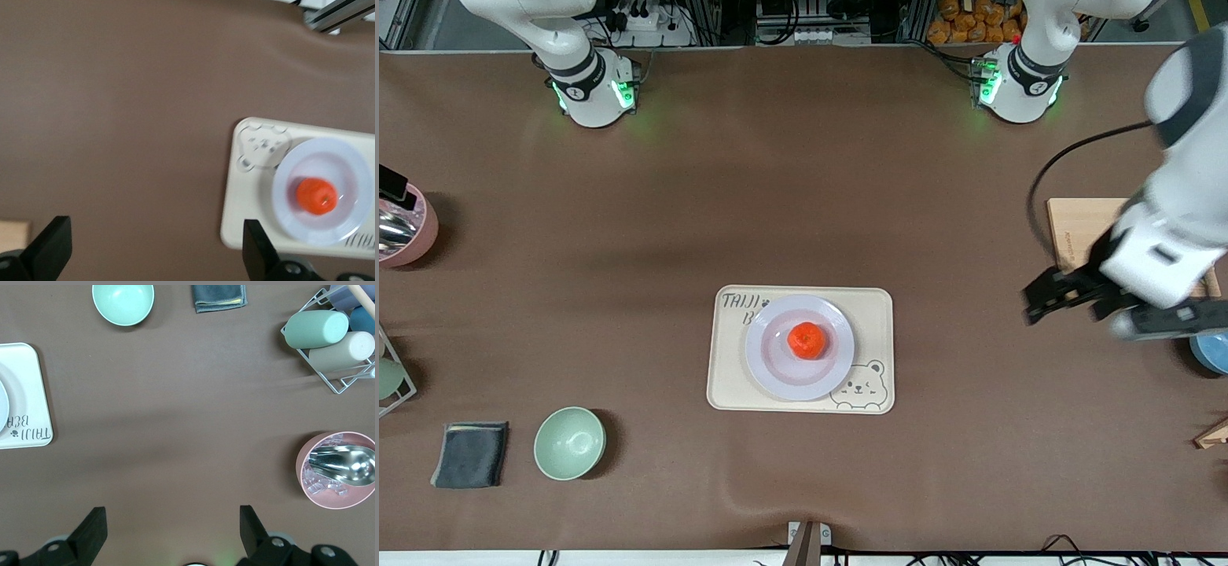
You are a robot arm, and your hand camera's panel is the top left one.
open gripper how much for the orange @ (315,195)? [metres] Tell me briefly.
0.078 m, roughly.
